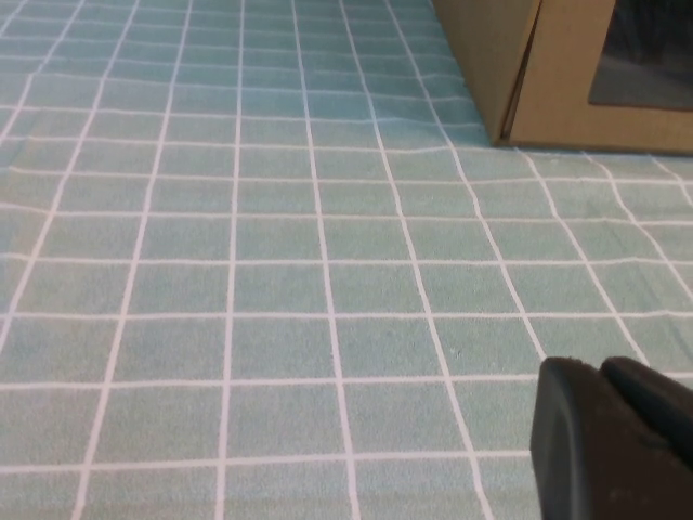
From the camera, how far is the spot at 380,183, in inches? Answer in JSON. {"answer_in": 14.9}
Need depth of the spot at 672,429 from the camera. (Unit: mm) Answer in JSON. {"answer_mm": 91}
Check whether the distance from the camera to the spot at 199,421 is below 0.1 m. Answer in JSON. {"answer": false}
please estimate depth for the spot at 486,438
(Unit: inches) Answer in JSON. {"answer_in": 9.9}
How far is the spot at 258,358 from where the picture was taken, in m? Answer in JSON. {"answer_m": 0.271}
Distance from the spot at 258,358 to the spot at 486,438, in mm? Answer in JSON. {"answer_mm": 96}
